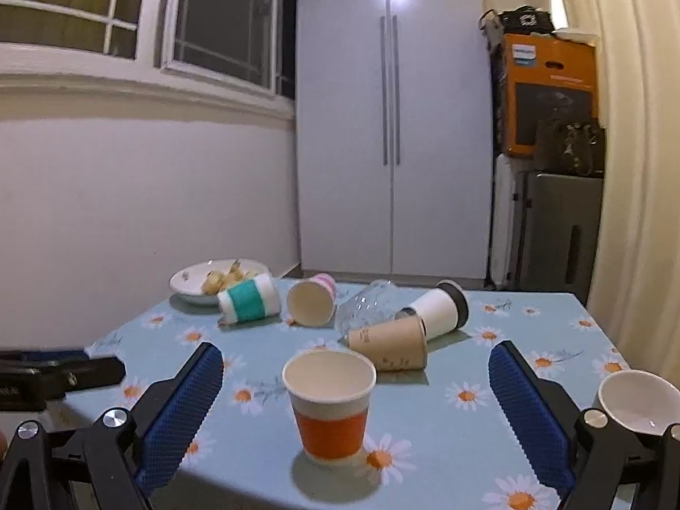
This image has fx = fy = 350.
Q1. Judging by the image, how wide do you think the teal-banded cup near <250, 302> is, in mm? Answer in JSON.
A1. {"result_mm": 68}

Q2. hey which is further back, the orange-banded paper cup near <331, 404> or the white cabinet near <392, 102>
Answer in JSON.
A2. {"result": "white cabinet"}

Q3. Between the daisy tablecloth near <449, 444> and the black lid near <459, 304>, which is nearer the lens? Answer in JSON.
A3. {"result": "daisy tablecloth"}

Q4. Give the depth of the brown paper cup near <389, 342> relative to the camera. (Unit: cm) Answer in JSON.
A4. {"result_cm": 40}

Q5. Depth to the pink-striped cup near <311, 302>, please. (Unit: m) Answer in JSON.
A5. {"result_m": 0.53}

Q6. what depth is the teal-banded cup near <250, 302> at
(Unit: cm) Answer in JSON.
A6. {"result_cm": 53}

